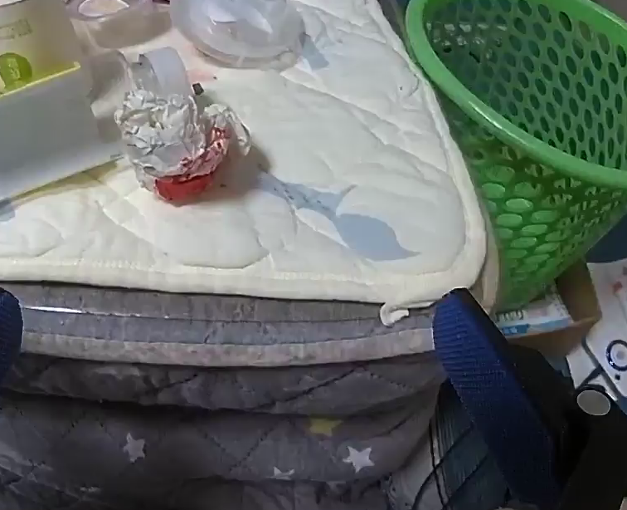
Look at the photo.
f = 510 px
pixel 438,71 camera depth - 31.5 cm.
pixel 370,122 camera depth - 29.3 cm.
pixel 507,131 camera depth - 28.8 cm.
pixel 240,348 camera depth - 22.1 cm.
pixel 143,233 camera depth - 23.9 cm.
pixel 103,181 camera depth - 25.5 cm.
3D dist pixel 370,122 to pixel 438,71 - 6.8 cm.
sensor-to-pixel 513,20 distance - 44.6 cm.
